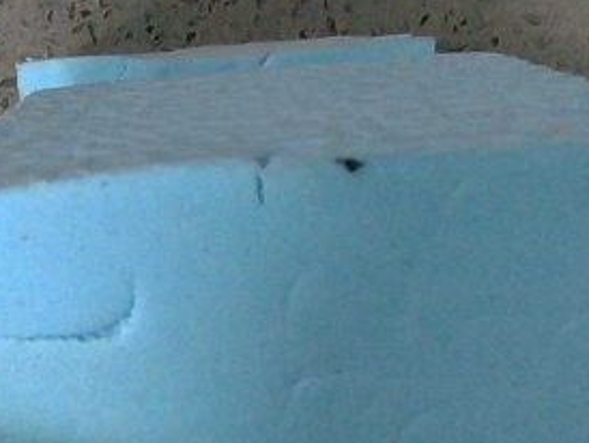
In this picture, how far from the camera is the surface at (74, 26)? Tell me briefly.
I'd estimate 17.3 cm.
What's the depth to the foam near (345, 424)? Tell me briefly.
6.0 cm, roughly.
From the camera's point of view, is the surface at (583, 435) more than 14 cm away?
No.
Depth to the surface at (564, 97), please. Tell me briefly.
That's 7.8 cm.
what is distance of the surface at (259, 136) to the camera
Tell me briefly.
Roughly 6.5 cm.
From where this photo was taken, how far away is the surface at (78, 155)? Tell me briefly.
I'd say 6.3 cm.
